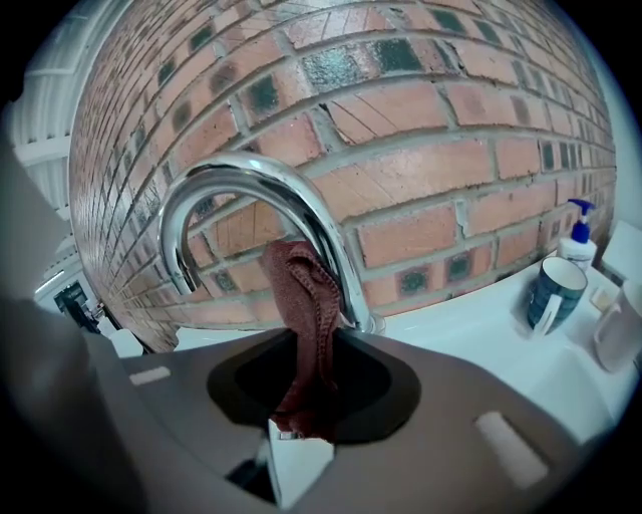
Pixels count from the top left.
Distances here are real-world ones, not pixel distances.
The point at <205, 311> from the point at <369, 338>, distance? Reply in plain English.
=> ~33.6 cm
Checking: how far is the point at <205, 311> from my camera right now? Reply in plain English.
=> 26.5 cm, roughly.
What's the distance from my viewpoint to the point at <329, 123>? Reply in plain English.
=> That's 11.5 cm.
